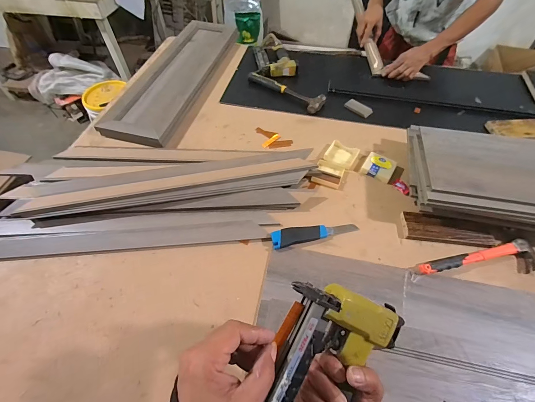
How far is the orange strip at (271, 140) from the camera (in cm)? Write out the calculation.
Edges: (262, 147), (279, 134)
Real span parallel to the image plane ≈ 6.0 cm
Span in the image = √((279 − 262)² + (147 − 134)²) = 21 px
Focal length ≈ 280 px
Distance from the camera = focal length × real span ÷ span in the image = 280 × 6.0 ÷ 21 = 80.0 cm
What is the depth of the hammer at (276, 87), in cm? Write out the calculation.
Edges: (248, 79), (324, 104)
Real span parallel to the image plane ≈ 26.4 cm
Span in the image = √((324 − 248)² + (104 − 79)²) = 80 px
Distance from the camera = focal length × real span ÷ span in the image = 280 × 26.4 ÷ 80 = 92.4 cm
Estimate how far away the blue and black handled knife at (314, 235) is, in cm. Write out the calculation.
Edges: (272, 245), (355, 225)
Real span parallel to the image plane ≈ 18.9 cm
Span in the image = √((355 − 272)² + (245 − 225)²) = 85 px
Distance from the camera = focal length × real span ÷ span in the image = 280 × 18.9 ÷ 85 = 62.3 cm
